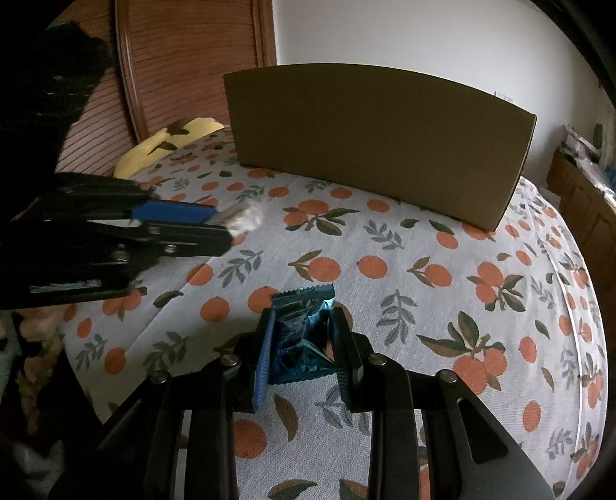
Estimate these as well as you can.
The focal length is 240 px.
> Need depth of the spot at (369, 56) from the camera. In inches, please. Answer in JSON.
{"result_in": 52.4}
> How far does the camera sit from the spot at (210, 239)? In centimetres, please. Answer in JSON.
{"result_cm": 12.6}
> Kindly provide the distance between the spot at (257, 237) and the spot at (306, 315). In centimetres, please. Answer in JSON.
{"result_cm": 9.2}
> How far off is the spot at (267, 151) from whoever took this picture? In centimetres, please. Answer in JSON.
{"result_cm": 25.2}
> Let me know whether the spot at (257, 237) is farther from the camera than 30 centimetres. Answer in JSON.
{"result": false}
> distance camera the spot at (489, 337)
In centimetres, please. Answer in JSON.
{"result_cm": 10.9}
